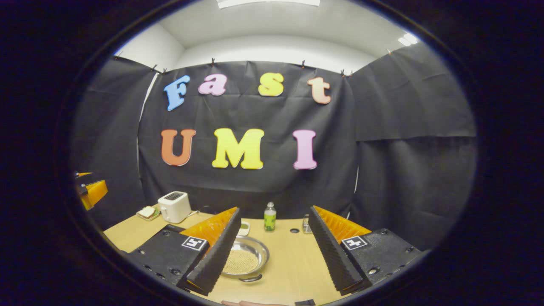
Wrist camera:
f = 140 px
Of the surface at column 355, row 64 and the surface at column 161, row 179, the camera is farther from the surface at column 355, row 64.
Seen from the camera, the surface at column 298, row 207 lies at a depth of 93.7 cm.
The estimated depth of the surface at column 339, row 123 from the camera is 99.0 cm.
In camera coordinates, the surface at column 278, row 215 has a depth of 92.1 cm.
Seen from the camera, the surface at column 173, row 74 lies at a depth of 83.6 cm.
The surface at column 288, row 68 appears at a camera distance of 102.8 cm.
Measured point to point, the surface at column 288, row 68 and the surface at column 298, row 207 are 135.3 cm apart.
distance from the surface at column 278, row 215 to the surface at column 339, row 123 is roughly 93.8 cm
